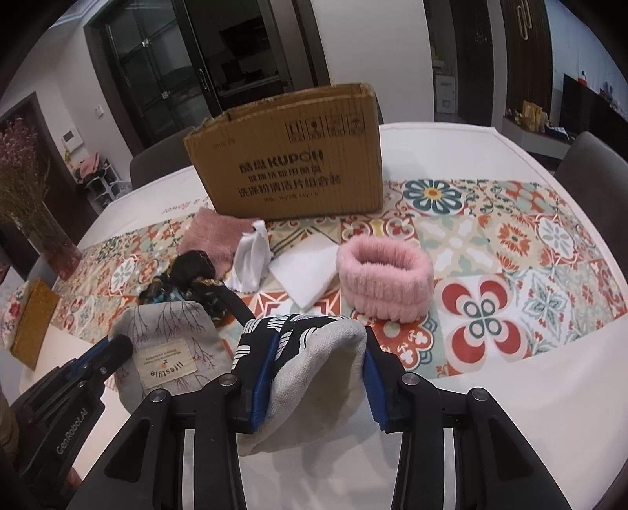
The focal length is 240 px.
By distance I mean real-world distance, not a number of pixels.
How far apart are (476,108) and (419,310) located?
3301mm

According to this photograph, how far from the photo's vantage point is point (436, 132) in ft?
1.52

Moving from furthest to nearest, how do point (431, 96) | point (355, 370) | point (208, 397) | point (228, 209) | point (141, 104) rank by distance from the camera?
1. point (141, 104)
2. point (431, 96)
3. point (228, 209)
4. point (355, 370)
5. point (208, 397)

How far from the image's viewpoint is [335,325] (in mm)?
98

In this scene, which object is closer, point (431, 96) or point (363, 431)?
point (363, 431)

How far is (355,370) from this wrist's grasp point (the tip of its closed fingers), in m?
0.03

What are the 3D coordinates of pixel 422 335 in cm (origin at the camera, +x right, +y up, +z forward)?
(9.1, -5.7, 19.2)

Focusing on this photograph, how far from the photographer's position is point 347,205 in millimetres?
295

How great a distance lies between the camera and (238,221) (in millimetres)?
306

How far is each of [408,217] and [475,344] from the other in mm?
176

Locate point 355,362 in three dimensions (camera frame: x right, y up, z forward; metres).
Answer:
(0.017, -0.042, 0.104)

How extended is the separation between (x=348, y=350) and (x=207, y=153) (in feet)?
0.89

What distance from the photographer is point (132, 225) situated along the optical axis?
482 mm

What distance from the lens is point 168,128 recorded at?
132.5cm

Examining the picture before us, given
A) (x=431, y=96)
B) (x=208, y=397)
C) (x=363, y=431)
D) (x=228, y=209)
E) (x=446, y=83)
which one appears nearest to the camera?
(x=208, y=397)

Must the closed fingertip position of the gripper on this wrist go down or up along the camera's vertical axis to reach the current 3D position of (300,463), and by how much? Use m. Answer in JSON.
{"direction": "down", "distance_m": 0.114}

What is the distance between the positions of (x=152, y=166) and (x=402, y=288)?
918mm

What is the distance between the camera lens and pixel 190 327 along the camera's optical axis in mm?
170

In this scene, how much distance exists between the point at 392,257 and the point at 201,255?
0.22 meters

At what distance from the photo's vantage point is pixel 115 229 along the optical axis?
20.16 inches

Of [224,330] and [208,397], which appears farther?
[224,330]

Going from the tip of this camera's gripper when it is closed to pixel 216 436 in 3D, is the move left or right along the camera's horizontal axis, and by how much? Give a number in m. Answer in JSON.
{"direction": "left", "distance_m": 0.028}

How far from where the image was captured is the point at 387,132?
1.599ft

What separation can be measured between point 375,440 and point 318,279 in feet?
0.52

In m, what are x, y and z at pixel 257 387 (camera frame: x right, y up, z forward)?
(-0.020, -0.039, 0.072)

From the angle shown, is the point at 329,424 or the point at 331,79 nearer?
the point at 329,424

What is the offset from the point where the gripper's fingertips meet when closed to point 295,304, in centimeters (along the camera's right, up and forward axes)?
(-2.3, 0.3, 11.1)
